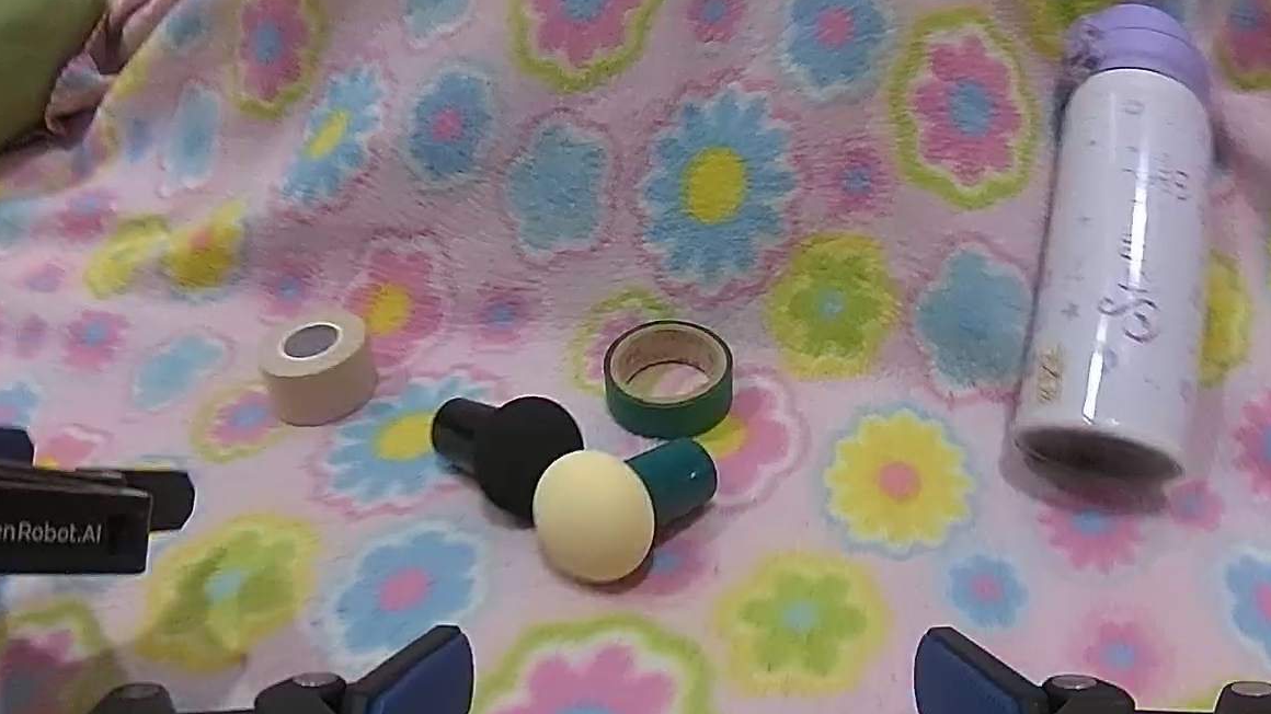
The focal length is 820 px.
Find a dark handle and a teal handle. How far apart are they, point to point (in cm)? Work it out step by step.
Dark handle: pixel (519, 459), depth ≈ 24.9 cm
Teal handle: pixel (680, 480), depth ≈ 24.8 cm
Gap in the image plane ≈ 5.0 cm
Depth gap = 24.9 - 24.8 = 0.1 cm
Straight-line distance = sqrt(gap in the image plane^2 + depth gap^2) = sqrt(5.0^2 + 0.1^2) = 5.0 cm
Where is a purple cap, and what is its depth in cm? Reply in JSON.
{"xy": [1138, 44], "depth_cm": 26.0}
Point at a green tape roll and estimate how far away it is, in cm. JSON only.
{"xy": [667, 380], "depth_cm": 31.8}
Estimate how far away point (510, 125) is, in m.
0.32
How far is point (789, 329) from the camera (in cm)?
31.6
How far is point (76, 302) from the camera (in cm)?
33.1
